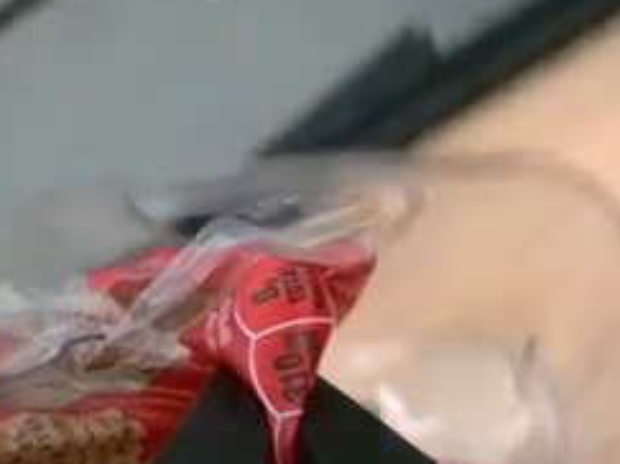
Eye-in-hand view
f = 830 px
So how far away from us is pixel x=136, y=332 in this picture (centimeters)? 11.6cm
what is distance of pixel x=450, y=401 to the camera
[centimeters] 26.0cm
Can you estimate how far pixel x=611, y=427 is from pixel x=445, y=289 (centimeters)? 6.6cm
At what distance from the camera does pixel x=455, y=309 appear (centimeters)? 28.9cm
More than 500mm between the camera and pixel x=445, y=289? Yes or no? no
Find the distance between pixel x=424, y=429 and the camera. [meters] 0.252m
